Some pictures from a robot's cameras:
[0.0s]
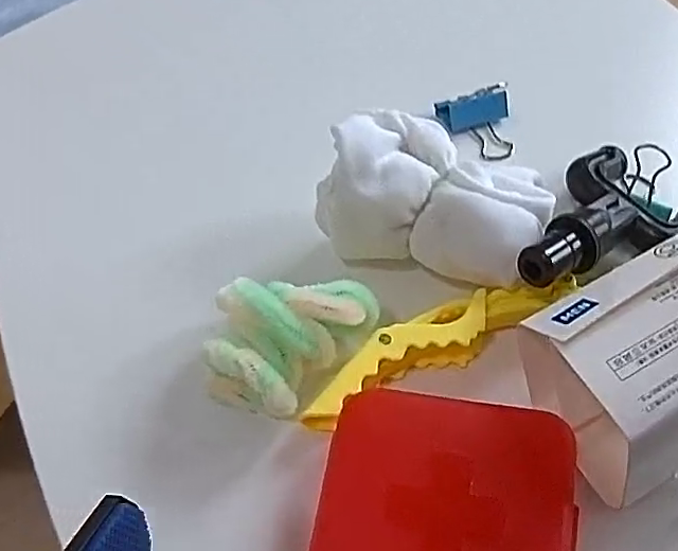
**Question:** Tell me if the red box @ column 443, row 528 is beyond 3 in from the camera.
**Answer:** yes

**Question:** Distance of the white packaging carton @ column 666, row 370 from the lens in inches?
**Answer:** 6 in

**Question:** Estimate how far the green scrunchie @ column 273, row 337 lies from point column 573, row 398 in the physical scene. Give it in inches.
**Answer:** 3 in

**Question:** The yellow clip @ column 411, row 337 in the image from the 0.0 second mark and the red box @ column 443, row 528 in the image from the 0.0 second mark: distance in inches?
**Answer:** 2 in

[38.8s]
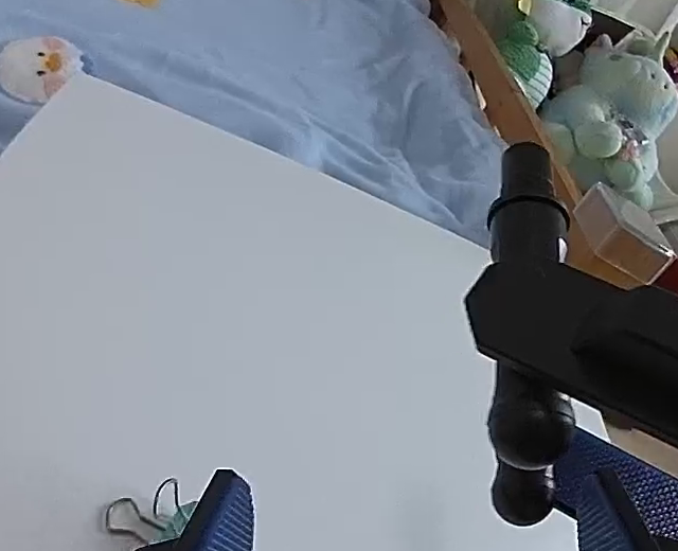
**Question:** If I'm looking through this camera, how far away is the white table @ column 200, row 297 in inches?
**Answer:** 11 in

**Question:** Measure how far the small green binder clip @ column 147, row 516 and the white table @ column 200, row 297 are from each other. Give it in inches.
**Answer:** 4 in

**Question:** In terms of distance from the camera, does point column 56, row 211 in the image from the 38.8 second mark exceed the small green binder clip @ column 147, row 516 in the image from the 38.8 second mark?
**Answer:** yes

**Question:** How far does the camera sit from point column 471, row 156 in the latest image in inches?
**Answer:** 23 in

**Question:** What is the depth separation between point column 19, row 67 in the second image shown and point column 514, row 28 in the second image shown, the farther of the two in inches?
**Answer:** 26 in

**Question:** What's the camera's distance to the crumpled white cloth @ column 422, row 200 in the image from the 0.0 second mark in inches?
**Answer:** 7 in

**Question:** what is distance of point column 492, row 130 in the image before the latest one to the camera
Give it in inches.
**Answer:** 10 in

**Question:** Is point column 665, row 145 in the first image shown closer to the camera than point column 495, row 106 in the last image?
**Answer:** yes

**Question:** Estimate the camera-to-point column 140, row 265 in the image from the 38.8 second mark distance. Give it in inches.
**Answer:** 10 in

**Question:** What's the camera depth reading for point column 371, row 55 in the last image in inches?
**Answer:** 34 in

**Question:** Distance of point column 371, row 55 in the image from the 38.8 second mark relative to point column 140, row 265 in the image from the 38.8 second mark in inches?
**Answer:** 27 in

